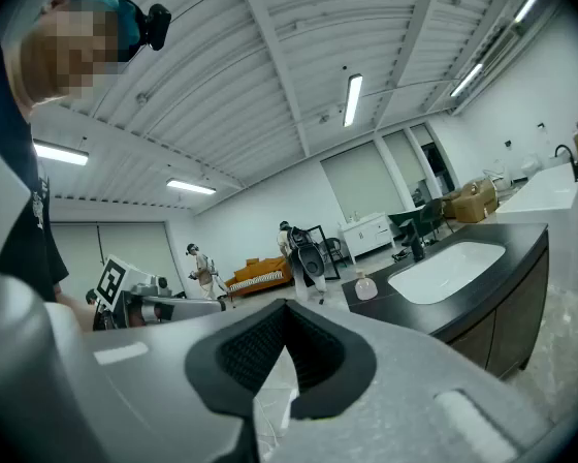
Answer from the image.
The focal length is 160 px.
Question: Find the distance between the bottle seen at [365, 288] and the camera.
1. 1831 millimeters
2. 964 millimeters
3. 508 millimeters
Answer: 3. 508 millimeters

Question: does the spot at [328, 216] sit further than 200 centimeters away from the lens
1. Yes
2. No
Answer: 1. Yes

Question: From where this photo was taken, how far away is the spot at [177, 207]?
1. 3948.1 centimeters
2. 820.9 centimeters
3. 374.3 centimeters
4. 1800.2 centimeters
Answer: 3. 374.3 centimeters

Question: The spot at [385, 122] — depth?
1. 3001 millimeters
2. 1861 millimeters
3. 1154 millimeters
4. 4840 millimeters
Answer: 1. 3001 millimeters

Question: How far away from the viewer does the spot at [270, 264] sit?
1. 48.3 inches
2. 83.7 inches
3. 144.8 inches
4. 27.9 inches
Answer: 3. 144.8 inches

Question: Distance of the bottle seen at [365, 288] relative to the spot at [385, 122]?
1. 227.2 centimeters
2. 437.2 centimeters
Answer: 2. 437.2 centimeters

